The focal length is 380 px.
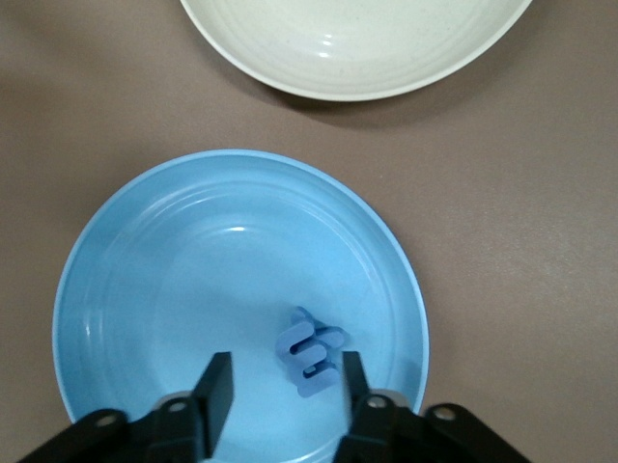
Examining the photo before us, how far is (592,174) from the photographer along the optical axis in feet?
0.664

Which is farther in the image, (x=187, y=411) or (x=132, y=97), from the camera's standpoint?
(x=132, y=97)

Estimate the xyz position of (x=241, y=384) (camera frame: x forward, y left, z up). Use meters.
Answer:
(0.225, 0.042, -0.091)

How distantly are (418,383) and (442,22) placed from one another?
0.199m

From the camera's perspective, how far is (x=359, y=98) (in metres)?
0.201

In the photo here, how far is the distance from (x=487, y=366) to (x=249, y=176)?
17.4 centimetres

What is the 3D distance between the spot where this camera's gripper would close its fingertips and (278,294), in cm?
6.4

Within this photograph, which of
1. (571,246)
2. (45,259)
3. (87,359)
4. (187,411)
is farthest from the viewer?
(45,259)

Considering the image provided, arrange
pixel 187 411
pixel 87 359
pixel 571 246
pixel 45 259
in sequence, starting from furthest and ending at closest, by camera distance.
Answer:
pixel 45 259, pixel 87 359, pixel 571 246, pixel 187 411

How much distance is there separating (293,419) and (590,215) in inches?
8.00

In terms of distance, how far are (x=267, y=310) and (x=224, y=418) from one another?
8.5 centimetres

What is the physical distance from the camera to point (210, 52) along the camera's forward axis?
237 mm

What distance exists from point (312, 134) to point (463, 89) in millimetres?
90

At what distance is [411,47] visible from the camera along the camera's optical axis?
214mm

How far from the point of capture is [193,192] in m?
0.225

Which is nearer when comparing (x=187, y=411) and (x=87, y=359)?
(x=187, y=411)

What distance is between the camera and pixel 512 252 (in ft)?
0.681

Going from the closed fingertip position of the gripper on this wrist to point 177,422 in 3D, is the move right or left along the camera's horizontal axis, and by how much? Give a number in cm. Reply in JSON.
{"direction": "left", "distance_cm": 2.7}

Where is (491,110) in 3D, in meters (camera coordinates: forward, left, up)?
(0.208, -0.102, 0.069)

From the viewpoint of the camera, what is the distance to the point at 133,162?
24.0 cm

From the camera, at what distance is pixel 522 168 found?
20.7 centimetres

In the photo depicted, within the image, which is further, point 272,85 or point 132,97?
point 132,97

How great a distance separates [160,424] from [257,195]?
0.461 ft

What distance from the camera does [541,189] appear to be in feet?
0.674

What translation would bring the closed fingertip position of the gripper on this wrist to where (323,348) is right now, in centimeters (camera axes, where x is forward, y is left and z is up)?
(4.3, -1.8, -0.4)

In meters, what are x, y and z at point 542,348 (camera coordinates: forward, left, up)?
(0.206, -0.129, -0.064)

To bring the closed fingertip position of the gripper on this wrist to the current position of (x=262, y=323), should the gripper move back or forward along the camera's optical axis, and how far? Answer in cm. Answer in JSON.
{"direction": "forward", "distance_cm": 6.0}
